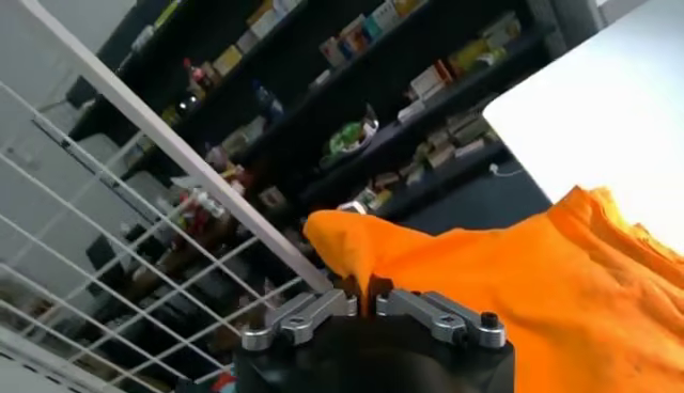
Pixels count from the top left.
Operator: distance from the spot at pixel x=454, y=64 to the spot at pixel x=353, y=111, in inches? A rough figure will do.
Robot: That's roughly 22 in.
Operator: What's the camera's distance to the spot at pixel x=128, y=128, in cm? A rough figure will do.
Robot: The camera is 204 cm from the spot at pixel x=128, y=128.
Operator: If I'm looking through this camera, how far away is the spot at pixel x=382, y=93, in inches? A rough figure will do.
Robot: The camera is 72 in from the spot at pixel x=382, y=93.
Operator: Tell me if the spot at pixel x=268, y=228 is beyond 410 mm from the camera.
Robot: nope
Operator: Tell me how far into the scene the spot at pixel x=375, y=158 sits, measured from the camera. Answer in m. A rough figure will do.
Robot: It's about 2.03 m away.
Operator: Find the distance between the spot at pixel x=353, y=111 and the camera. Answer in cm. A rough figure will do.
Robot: Approximately 188 cm.
